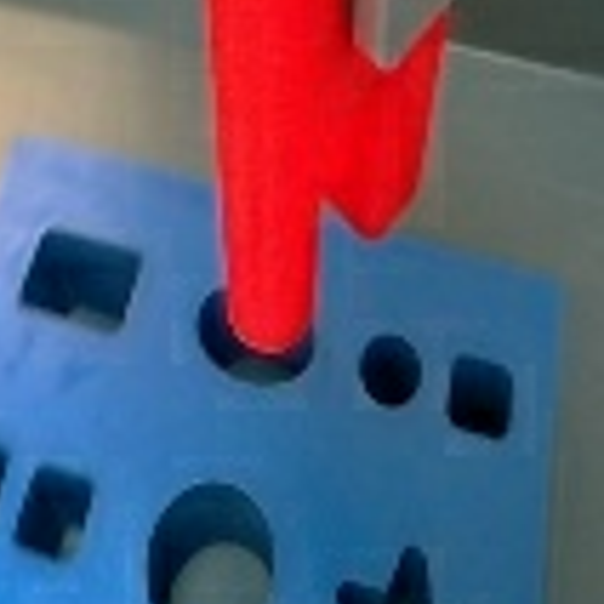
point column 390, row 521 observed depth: 31.1cm
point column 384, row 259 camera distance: 34.9cm
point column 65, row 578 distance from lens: 30.4cm
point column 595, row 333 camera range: 39.3cm
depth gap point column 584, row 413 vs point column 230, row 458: 5.9cm
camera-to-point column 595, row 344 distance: 39.1cm
